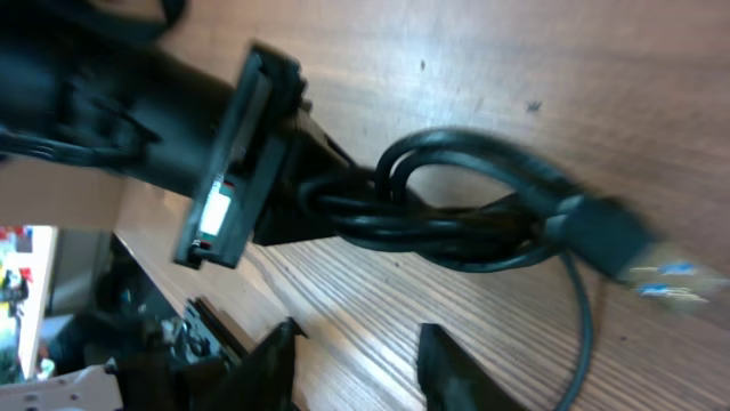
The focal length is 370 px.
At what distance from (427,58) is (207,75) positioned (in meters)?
0.224

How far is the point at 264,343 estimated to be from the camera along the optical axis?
7.8 centimetres

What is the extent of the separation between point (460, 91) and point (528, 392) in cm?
23.4

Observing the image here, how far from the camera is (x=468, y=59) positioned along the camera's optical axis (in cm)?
30.3

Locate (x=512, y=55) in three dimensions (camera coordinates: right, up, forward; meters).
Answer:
(0.115, 0.114, 0.280)

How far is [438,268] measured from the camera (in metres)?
0.310

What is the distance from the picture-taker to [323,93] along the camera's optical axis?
409mm

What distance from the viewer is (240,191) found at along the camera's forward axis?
0.149 metres

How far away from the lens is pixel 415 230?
141 mm

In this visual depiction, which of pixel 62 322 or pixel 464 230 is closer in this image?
pixel 464 230

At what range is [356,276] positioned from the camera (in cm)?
36.6

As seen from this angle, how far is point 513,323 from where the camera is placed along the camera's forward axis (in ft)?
0.886

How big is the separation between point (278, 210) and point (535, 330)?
20.7cm

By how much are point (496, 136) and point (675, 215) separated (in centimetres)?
12.2

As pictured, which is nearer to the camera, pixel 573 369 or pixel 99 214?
pixel 573 369

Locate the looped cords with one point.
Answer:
(456,211)

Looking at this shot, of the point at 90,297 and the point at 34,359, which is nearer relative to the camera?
the point at 34,359

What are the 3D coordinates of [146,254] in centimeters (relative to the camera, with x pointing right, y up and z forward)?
(-40.6, -9.3, 69.5)
